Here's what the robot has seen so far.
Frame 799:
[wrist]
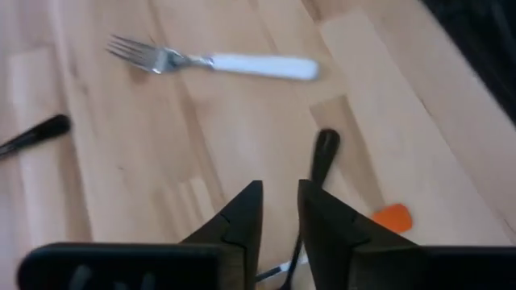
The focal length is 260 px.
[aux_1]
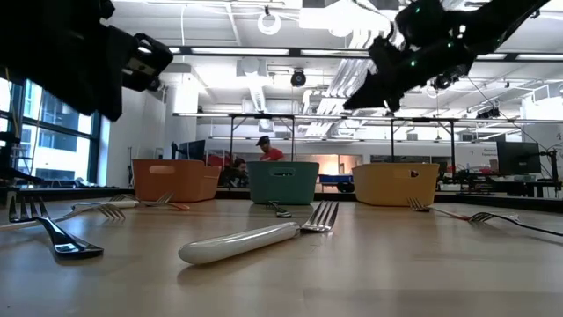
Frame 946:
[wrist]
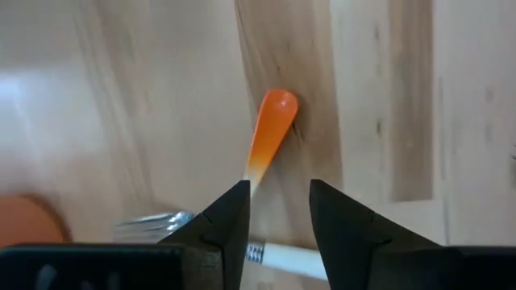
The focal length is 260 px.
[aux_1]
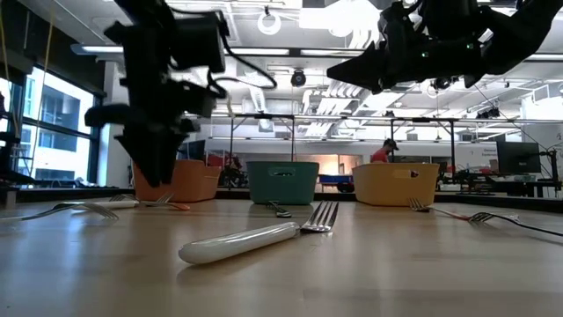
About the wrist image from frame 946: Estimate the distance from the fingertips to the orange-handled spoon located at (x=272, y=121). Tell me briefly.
The gap is 3 cm.

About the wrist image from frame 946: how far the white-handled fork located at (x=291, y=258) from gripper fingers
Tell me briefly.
I estimate 4 cm.

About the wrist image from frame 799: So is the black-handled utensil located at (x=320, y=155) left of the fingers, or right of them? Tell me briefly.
My answer: right.

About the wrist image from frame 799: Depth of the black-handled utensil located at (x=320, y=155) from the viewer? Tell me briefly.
Its depth is about 18 cm.

